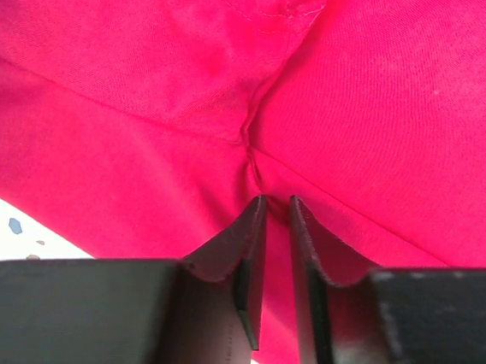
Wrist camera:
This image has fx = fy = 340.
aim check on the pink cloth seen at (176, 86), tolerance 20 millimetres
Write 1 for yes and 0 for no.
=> 0
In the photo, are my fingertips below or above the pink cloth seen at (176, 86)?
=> Below.
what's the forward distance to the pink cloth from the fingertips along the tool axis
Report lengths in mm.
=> 30 millimetres.
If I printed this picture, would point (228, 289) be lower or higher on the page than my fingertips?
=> Lower.
